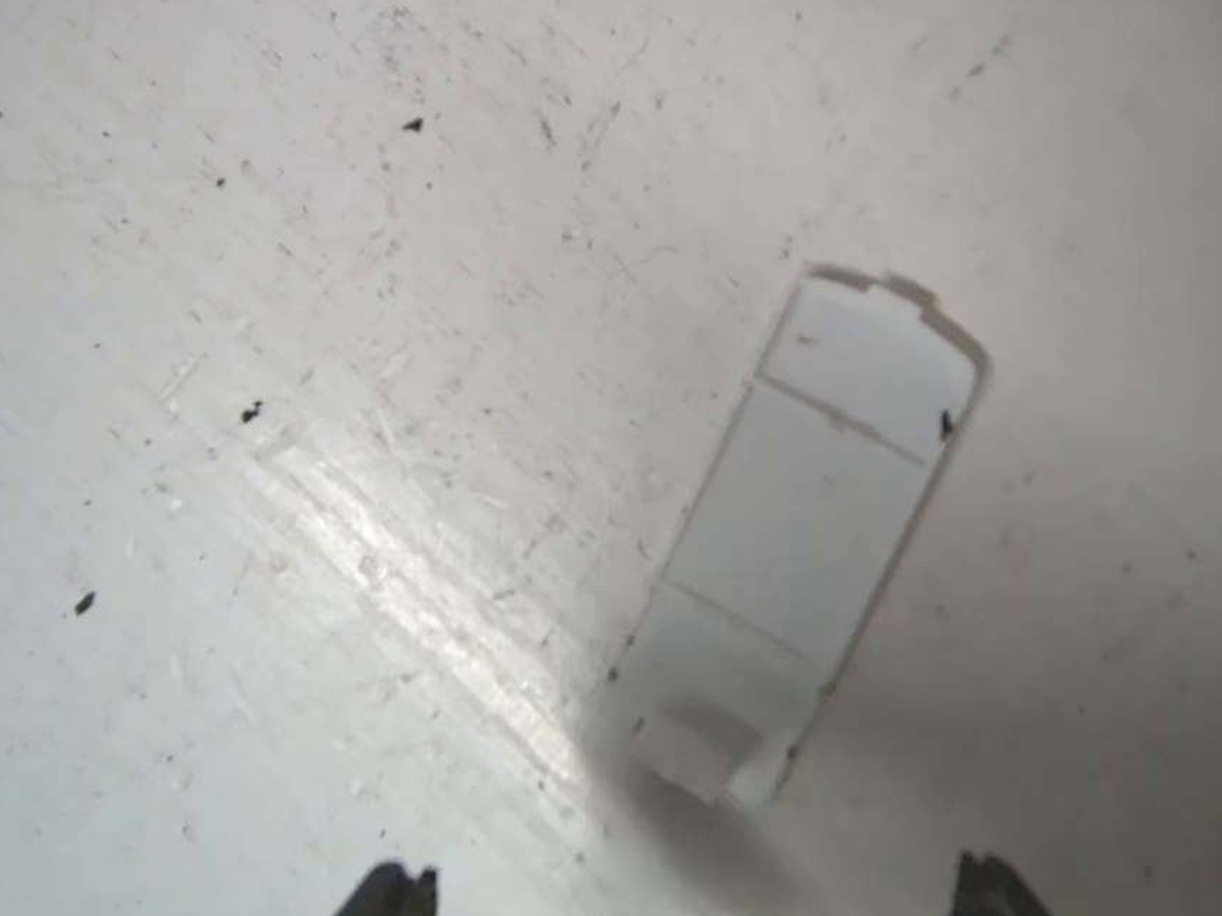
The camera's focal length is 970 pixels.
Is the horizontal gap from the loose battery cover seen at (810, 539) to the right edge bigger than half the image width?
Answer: No.
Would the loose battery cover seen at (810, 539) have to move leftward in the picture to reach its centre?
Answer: Yes.
